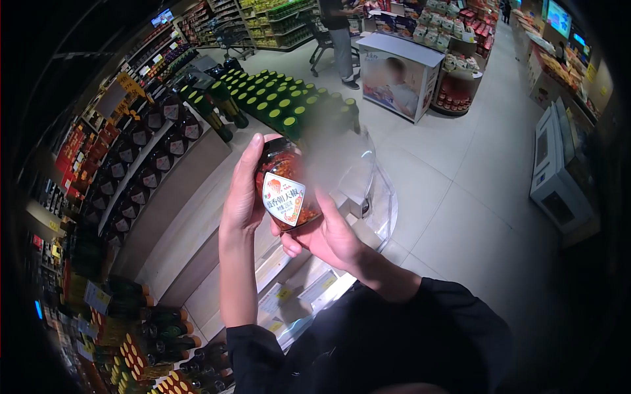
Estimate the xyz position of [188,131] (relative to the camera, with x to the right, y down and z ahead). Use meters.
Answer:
(-0.425, -0.190, 0.514)

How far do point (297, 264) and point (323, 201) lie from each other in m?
0.590

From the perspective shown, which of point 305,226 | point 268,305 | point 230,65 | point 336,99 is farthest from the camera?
point 230,65

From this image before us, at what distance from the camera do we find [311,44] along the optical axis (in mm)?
3381

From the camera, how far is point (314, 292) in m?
0.673

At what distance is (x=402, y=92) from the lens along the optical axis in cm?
181.4

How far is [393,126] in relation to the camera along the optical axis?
223.5 centimetres

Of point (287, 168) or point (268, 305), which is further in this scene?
point (268, 305)

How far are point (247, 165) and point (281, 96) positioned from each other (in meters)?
0.618

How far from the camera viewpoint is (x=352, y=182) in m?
0.738

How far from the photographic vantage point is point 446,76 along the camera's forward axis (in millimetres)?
1654

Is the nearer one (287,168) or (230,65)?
(287,168)

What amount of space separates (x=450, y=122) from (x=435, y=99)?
15.16 inches

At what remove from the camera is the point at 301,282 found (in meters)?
0.741

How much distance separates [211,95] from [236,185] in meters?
0.698

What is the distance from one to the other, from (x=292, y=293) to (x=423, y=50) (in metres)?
2.270

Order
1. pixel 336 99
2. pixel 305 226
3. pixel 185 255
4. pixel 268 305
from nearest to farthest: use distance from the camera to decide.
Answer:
pixel 305 226, pixel 185 255, pixel 268 305, pixel 336 99

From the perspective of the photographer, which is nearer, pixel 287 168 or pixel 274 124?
pixel 287 168

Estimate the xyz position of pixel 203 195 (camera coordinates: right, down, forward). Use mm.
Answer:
(-417, 14, 618)

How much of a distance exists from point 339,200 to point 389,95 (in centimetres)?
185.5

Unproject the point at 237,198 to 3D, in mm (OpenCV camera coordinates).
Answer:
(-97, 8, 217)

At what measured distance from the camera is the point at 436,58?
1394 millimetres

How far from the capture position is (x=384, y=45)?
4.963 feet
